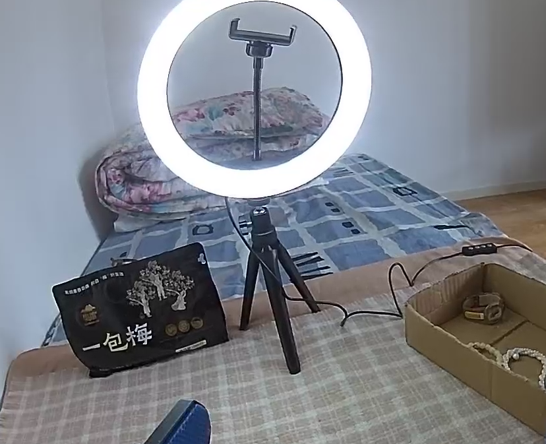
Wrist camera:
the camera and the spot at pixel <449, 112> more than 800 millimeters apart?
yes
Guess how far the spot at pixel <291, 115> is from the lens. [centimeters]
Looks like 115.6 centimeters.
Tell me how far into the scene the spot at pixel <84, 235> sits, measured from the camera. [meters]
It's about 1.097 meters away.
